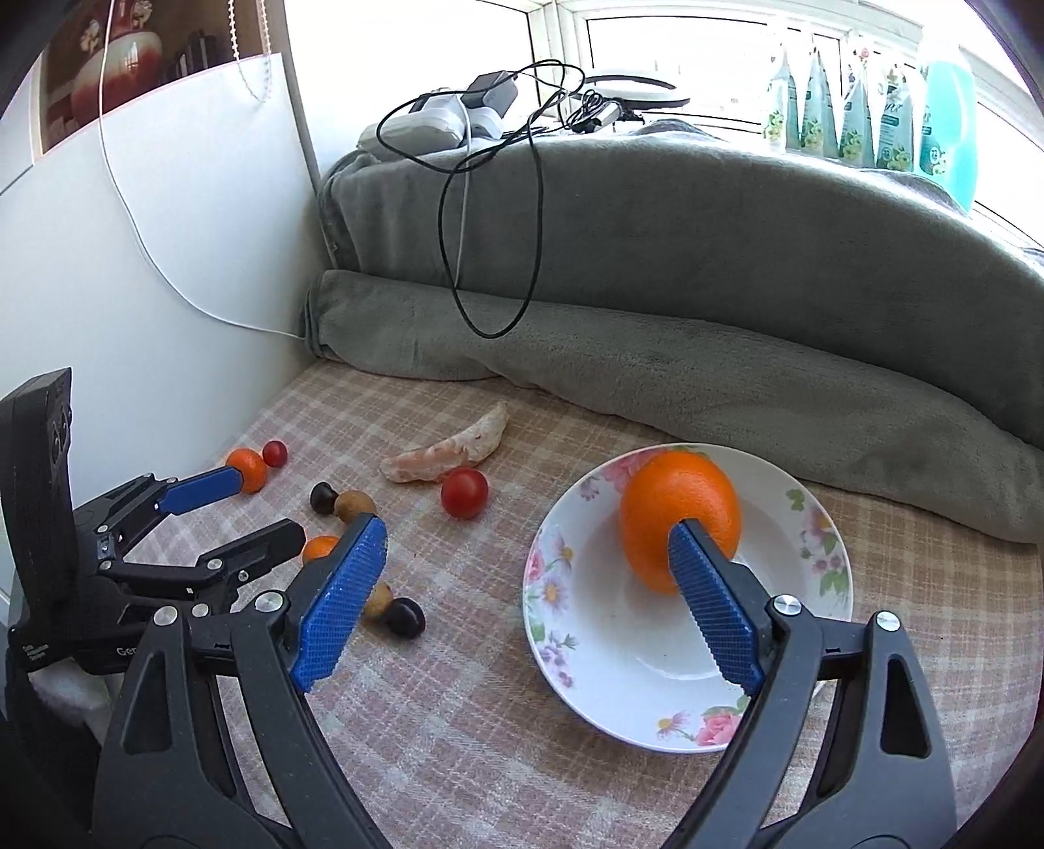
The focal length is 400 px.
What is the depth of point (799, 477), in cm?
23.9
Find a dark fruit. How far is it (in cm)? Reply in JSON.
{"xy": [404, 617], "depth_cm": 19.5}
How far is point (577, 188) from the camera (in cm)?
25.6
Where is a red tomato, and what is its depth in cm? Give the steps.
Location: (465, 490)
Opposite edges: (464, 467), (464, 518)
Apparent span = 518 − 467 = 51 px
Actual span ≈ 3.3 cm
Distance from the camera = focal length × actual span ÷ apparent span = 400 × 3.3 ÷ 51 = 25.9 cm
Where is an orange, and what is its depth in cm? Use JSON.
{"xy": [679, 484], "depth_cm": 18.0}
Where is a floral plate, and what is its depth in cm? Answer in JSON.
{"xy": [625, 656], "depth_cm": 17.3}
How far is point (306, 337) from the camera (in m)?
0.412
